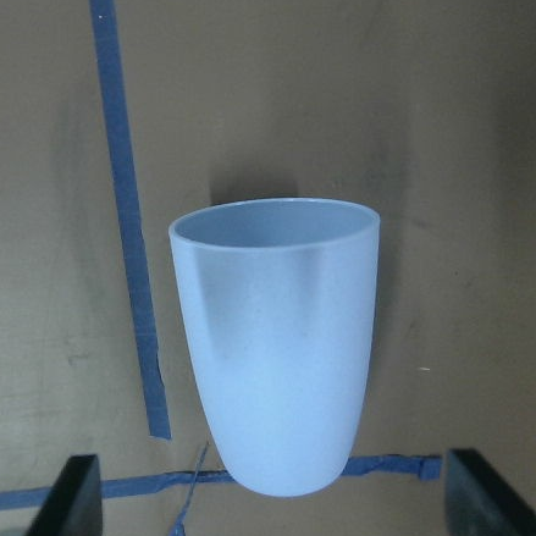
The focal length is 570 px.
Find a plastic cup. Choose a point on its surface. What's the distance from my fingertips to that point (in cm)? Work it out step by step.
Where the fingertips would meet: pixel (269, 465), depth ≈ 16.0 cm
Plastic cup: pixel (277, 274), depth ≈ 18.4 cm
Forward = object depth - fingertip depth = 18.4 - 16.0 = 2.4 cm
Right of the fingertips ≈ 0.4 cm
Down from the fingertips ≈ -5.4 cm
Straight-line distance = √(forward² + right² + down²) = √(2.4² + 0.4² + (-5.4)²) = 5.9 cm
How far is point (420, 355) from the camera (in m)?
0.270
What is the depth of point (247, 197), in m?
0.253
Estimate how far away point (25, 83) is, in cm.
24.0
